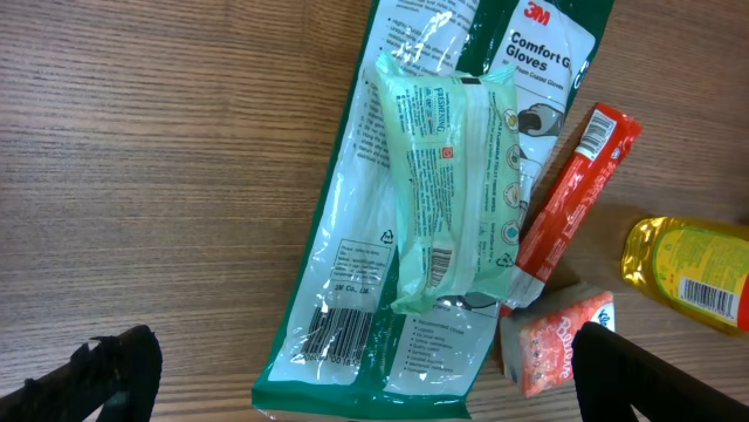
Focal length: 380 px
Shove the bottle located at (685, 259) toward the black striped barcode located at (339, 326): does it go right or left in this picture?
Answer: left
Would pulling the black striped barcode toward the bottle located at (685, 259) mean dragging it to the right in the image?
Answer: yes
